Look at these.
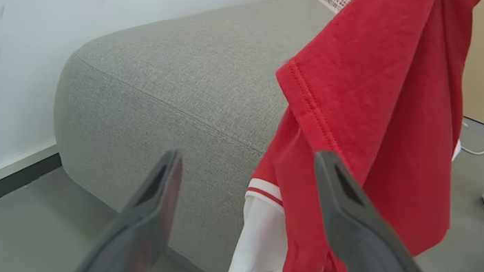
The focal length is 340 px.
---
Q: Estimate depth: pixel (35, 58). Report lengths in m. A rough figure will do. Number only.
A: 0.60
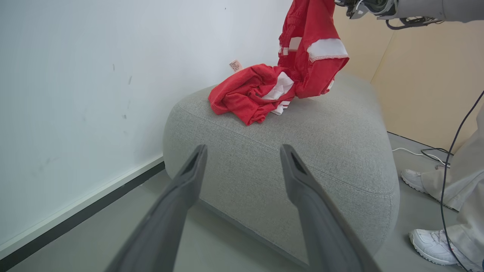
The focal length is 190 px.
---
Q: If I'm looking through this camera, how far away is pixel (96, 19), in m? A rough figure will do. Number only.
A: 0.34
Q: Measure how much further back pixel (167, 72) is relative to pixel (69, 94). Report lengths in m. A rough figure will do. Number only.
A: 0.19
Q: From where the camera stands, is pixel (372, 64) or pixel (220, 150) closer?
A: pixel (220, 150)
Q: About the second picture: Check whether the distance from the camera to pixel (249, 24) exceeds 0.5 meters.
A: yes
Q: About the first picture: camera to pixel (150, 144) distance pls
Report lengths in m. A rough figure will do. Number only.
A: 0.45
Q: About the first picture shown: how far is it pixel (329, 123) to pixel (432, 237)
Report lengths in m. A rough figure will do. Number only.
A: 0.13
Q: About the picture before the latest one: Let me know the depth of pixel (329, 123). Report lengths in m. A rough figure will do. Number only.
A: 0.24
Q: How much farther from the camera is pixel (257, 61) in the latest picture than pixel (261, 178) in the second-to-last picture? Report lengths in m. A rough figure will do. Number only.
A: 0.71
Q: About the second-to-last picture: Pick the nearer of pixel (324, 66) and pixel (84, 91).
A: pixel (324, 66)
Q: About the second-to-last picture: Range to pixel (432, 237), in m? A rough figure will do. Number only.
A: 0.25
